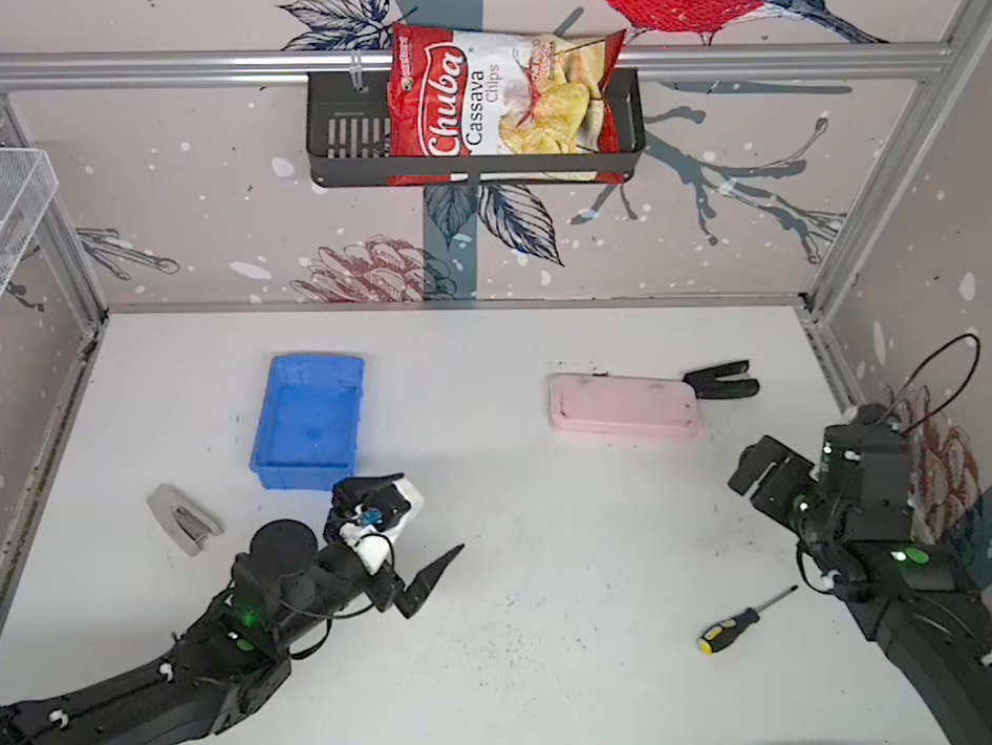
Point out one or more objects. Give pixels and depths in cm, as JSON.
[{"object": "red cassava chips bag", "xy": [458, 90], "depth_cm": 88.5}]
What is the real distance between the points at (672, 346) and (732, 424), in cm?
22.0
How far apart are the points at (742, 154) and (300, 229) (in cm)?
65.3
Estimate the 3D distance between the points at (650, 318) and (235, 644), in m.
0.89
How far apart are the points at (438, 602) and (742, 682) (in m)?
0.35
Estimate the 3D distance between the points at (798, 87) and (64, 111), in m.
0.96
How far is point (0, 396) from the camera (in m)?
1.03
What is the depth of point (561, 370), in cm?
115.0
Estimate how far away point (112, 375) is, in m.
1.16
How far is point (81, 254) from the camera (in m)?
1.20
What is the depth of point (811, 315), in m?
1.26
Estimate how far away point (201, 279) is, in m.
1.23
